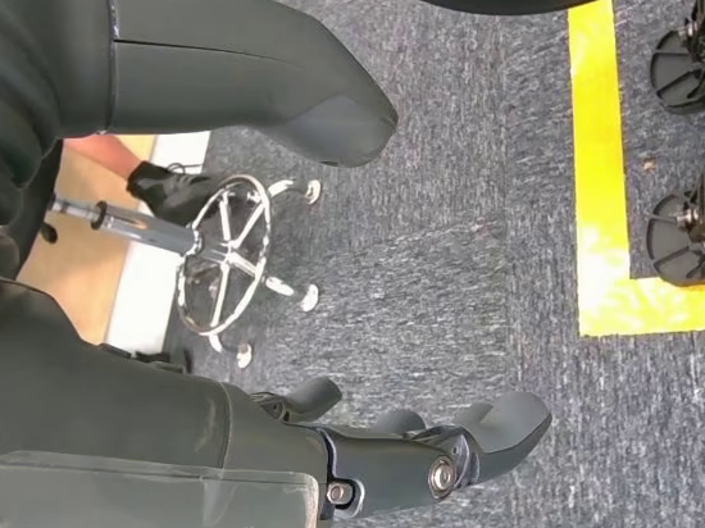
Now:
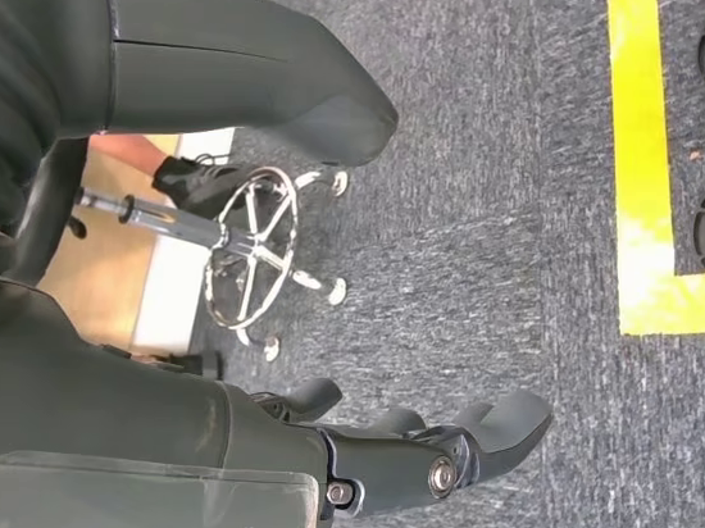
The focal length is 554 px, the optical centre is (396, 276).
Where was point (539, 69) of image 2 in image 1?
[504, 83]
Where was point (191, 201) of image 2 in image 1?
[167, 205]
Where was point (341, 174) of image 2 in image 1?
[314, 183]
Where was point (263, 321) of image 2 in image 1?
[235, 327]
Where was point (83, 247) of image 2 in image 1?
[55, 253]
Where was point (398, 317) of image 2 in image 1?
[368, 322]
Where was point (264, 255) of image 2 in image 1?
[237, 262]
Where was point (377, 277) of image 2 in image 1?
[349, 283]
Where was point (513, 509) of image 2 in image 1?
[479, 507]
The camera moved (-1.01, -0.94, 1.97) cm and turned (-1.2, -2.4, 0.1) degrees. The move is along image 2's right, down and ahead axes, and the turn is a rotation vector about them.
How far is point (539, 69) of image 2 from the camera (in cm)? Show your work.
Match in image 1: (504, 83)
Lens distortion: small
Corrected for the turn = (504, 83) rotated by (1.2, 2.4, -0.1) degrees = (529, 68)
Shift in x = 529 - 539 = -10 px
Pixels from centre = 529 - 396 = 133 px
Depth = (focal length · move right - pixels from centre · move ahead) / shift = (554 · (-1.01) - 133 · 1.97) / (-10) = (-559.54 - 262.01) / (-10) = -821.55 / (-10) = 82.2 cm
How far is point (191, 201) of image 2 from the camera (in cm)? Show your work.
Match in image 1: (167, 205)
Lens distortion: small
Corrected for the turn = (167, 205) rotated by (1.2, 2.4, -0.1) degrees = (193, 195)
Shift in y = 195 - 201 = -6 px, too small to triangulate
Depth by eye ≈ 115.3 cm
